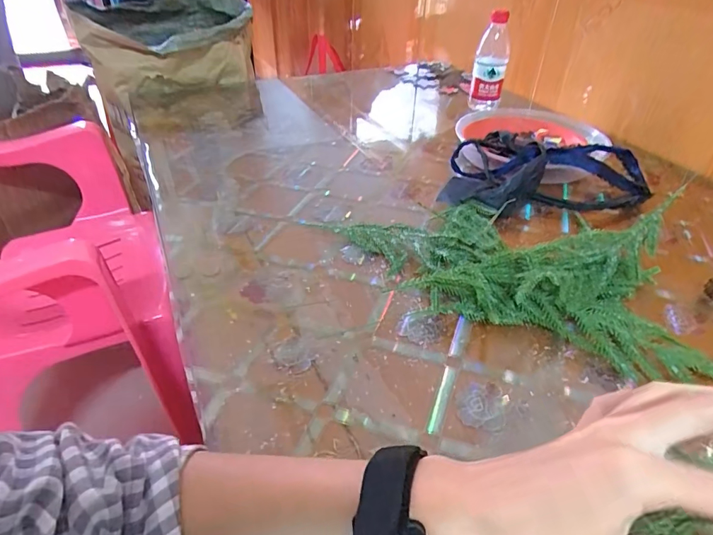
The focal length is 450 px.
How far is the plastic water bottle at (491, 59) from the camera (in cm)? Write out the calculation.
Opposite edges: (503, 8), (480, 109)
Real size ≈ 20.3 cm
Apparent size = √((503 − 480)² + (109 − 8)²) = 104 px
Depth = focal length × real size ÷ apparent size = 450 × 20.3 ÷ 104 = 87.8 cm
